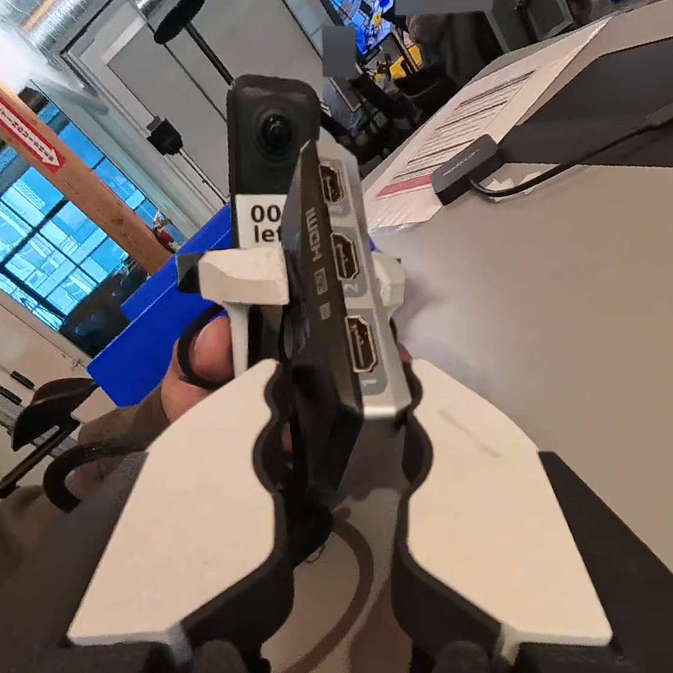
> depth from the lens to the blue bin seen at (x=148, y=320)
about 42.8cm
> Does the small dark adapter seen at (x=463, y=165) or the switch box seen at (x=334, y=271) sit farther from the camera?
the small dark adapter
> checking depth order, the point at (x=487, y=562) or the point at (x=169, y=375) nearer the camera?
the point at (x=487, y=562)
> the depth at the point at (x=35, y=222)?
about 527.3cm
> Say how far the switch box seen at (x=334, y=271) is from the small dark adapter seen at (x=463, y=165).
about 35.4cm
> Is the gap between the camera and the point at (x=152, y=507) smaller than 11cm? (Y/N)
Y
